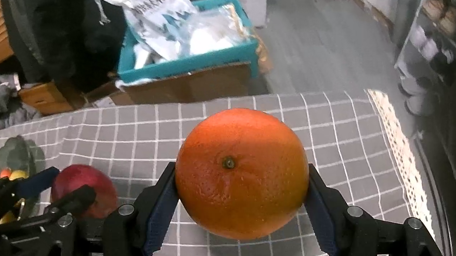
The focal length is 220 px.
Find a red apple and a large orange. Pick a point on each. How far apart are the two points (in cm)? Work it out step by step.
Red apple: pixel (73, 177), depth ~ 15.2 cm
Large orange: pixel (242, 173), depth ~ 8.6 cm
Difference across the image ~ 15.6 cm
Depth difference = 15.2 - 8.6 = 6.6 cm
Total distance = sqrt(difference across the image**2 + depth difference**2) = sqrt(15.6**2 + 6.6**2) = 16.9 cm
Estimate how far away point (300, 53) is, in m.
1.04
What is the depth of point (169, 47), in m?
0.53
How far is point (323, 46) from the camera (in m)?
1.07
